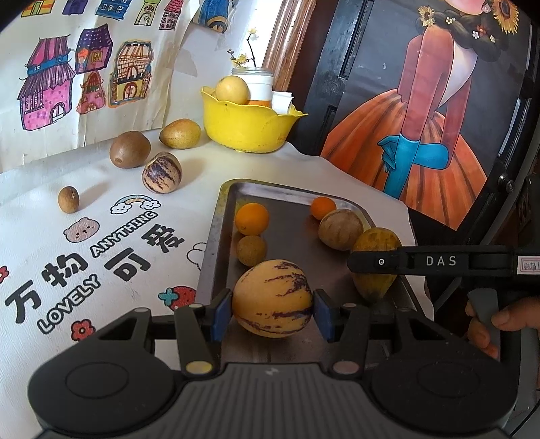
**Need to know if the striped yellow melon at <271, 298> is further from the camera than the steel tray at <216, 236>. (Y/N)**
N

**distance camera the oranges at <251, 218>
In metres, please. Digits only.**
0.244

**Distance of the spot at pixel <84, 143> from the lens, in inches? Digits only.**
9.9

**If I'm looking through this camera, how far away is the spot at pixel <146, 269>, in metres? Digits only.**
0.184

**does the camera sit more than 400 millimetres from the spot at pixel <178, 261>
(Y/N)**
N

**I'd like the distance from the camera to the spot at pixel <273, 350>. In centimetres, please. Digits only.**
16.0

